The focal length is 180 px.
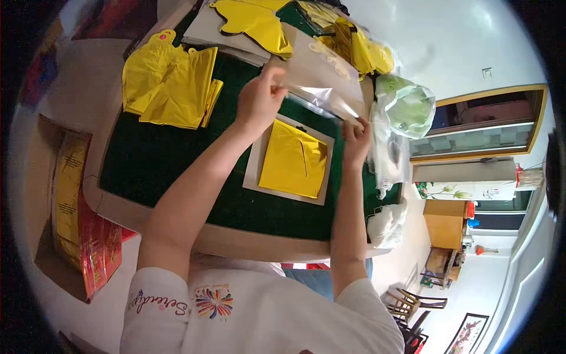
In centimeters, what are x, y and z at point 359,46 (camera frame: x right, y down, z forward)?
(25.2, -43.4, 46.0)

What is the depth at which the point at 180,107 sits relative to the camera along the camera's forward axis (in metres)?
0.251

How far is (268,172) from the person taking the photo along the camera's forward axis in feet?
1.121

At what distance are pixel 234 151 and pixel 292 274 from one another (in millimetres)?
521

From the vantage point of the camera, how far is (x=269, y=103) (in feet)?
0.848

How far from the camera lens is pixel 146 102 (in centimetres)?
22.2

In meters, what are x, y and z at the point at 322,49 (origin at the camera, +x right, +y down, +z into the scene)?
(0.113, -0.376, 0.438)

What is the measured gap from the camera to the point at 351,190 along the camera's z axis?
360 millimetres

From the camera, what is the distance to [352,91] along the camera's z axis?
0.458 metres

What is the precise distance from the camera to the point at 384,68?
523mm

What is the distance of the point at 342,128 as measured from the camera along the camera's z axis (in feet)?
1.277

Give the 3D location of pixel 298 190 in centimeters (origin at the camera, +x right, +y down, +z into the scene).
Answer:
(2.7, 3.3, 36.6)

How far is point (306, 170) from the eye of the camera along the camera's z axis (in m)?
0.376
